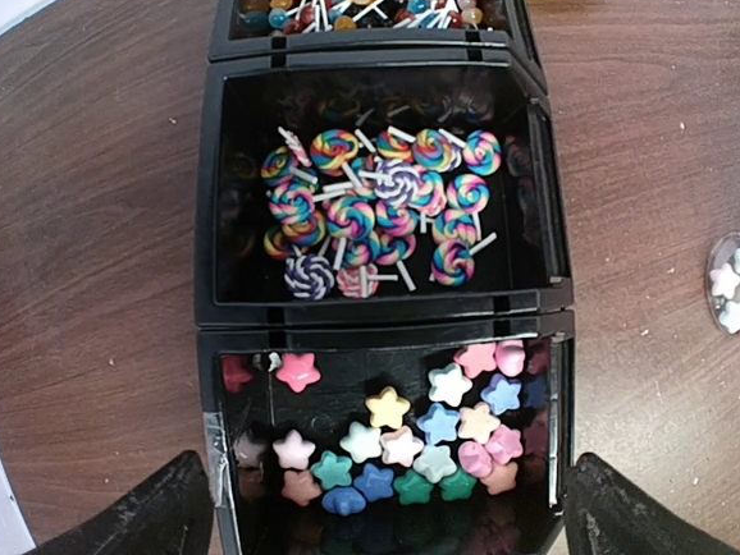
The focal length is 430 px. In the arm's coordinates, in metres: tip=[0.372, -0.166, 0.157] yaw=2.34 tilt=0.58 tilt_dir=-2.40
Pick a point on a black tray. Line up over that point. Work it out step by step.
Black tray: at (388, 366)
Spot straight below the gripper: (383, 397)
Gap right in the image: about 0.003 m
Gap up in the image: about 0.016 m
Image right, in the arm's axes = (cos(yaw), sin(yaw)) = (cos(2.34), sin(2.34)) = (-0.696, 0.718)
Image up, in the arm's axes = (-sin(yaw), cos(yaw)) = (-0.718, -0.696)
Move = gap right * image right + gap up * image up = 0.003 * (-0.696, 0.718) + 0.016 * (-0.718, -0.696) = (-0.014, -0.009) m
New position = tip + move = (0.372, -0.166) + (-0.014, -0.009) = (0.358, -0.175) m
Length of the move = sqrt((-0.014)^2 + (-0.009)^2) = 0.017 m
Lined up to begin with (within 0.02 m)? 0.017 < 0.02, so yes
